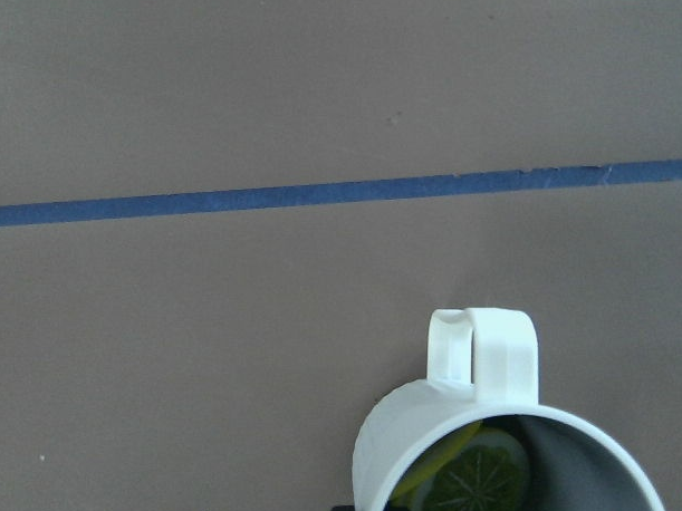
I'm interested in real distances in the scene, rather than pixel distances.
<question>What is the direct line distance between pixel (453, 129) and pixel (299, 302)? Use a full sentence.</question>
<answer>A straight line from pixel (453, 129) to pixel (299, 302) would be 11.0 centimetres long.</answer>
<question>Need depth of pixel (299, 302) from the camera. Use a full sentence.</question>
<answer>From the viewpoint of this photo, pixel (299, 302) is 24.2 centimetres away.</answer>
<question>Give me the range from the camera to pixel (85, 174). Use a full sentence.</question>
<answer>Measured from the camera, pixel (85, 174) is 25.1 centimetres away.</answer>
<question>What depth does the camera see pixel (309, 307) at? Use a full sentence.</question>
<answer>Seen from the camera, pixel (309, 307) lies at a depth of 24.2 centimetres.</answer>
